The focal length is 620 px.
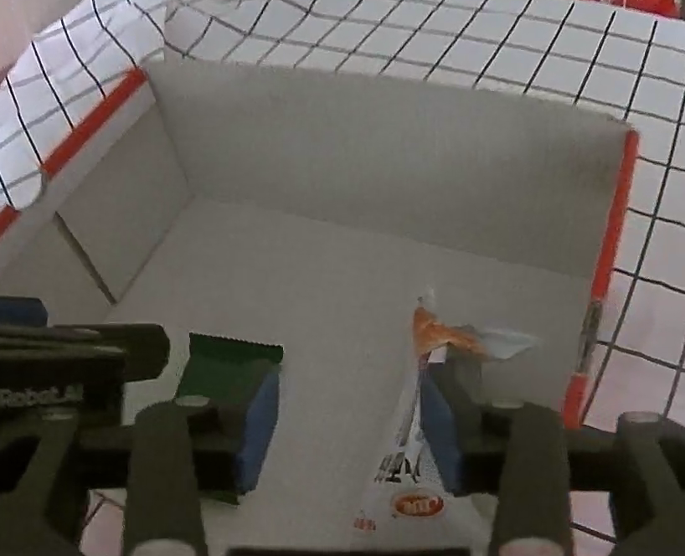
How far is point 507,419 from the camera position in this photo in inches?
3.75

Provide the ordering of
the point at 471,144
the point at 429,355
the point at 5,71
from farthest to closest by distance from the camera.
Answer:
the point at 5,71 > the point at 471,144 > the point at 429,355

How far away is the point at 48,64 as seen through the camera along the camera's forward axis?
1.764 feet

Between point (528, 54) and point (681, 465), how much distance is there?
427mm

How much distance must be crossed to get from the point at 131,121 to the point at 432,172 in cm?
17.2

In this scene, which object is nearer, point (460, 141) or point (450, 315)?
point (460, 141)

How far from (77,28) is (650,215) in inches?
21.33

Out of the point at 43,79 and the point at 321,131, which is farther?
the point at 43,79

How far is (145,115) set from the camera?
1.138 ft

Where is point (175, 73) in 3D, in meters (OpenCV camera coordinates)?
(-0.095, -0.115, 0.331)

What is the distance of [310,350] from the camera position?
1.049 ft

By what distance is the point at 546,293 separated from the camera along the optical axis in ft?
1.021

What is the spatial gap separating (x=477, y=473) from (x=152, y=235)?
1.062 ft

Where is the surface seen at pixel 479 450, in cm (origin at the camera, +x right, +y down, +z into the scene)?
(2.1, 2.7, 9.2)

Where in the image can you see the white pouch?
(409, 418)

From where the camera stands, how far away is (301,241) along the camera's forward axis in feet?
1.199

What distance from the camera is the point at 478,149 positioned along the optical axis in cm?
28.2

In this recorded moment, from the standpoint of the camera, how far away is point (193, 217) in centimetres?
39.6
